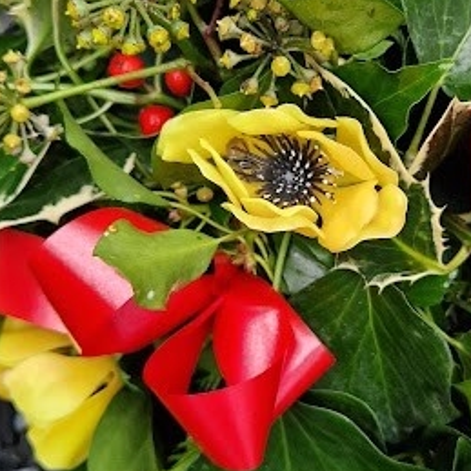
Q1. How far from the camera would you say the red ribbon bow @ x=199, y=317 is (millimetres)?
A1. 553 millimetres.

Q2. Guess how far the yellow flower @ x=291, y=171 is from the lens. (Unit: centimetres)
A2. 53.7 centimetres.

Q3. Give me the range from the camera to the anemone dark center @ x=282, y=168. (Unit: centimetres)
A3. 53.8 centimetres.

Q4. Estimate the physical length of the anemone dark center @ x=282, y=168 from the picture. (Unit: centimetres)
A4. 3.3 centimetres.

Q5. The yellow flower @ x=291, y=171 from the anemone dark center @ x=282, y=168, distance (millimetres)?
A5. 3 millimetres.

